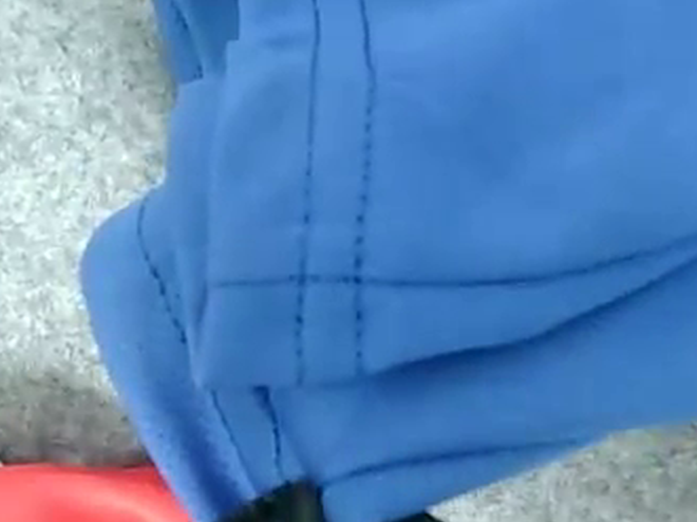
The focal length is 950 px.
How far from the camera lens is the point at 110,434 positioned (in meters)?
0.18

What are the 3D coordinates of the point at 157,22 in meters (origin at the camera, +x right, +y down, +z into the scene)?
(-0.031, -0.038, 0.160)

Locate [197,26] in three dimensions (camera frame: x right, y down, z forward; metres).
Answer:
(-0.022, -0.035, 0.147)

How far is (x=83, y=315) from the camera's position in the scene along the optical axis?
0.581 ft

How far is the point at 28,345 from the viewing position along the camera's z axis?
17.9 centimetres

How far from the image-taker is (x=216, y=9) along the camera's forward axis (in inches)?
5.76

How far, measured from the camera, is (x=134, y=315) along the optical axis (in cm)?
14.5

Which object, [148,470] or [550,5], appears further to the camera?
[148,470]

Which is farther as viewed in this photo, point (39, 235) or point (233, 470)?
point (39, 235)

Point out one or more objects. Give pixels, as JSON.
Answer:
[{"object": "blue shirt", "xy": [560, 110]}]

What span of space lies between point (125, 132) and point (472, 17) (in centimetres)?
6.3

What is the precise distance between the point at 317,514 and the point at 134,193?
2.82 inches

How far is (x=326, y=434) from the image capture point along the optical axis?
0.443ft

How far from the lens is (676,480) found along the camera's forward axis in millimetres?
186

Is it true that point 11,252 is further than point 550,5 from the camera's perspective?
Yes

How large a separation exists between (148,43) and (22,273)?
0.157 feet

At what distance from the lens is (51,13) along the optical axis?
161 millimetres

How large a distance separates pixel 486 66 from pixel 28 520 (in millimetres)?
108
